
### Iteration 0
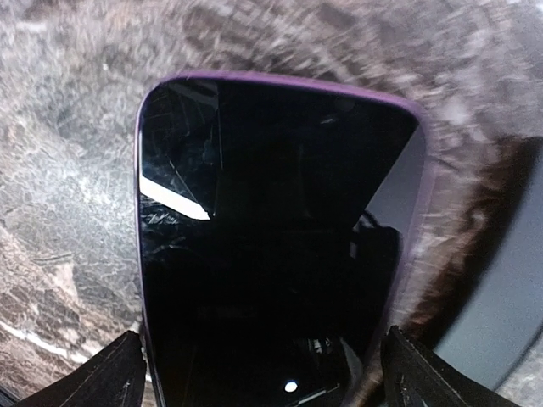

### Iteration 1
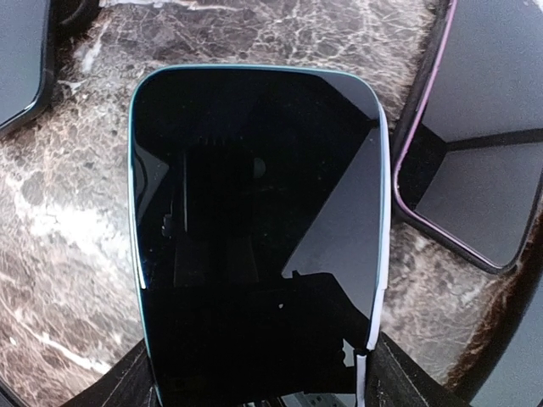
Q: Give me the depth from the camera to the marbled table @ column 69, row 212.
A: 10.4 cm.
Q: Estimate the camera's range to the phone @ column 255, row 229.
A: 8.2 cm.
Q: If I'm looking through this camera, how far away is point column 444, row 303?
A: 9.9 cm.
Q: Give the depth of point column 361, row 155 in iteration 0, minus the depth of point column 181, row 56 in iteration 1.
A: -2.6 cm.
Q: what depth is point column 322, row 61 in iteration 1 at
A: 10.1 cm.
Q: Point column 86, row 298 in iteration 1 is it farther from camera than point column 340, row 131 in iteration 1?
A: Yes.
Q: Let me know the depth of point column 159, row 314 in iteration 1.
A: 7.8 cm.
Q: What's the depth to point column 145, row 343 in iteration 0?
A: 9.1 cm.
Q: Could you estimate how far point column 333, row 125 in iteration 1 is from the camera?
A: 8.3 cm.
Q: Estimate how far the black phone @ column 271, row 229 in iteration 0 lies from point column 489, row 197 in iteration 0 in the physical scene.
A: 8.2 cm.
